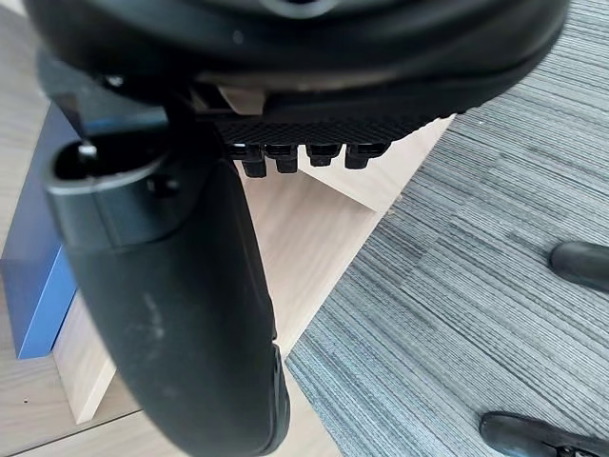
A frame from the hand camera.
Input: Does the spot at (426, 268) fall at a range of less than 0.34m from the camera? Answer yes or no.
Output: no
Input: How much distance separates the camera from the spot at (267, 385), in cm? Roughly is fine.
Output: ~8cm
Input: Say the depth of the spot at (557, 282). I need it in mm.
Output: ~484mm
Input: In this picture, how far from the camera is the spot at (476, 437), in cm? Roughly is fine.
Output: ~51cm
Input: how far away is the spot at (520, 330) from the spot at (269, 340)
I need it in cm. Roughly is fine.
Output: ~59cm
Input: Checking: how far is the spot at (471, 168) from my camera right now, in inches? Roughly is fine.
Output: ~22in
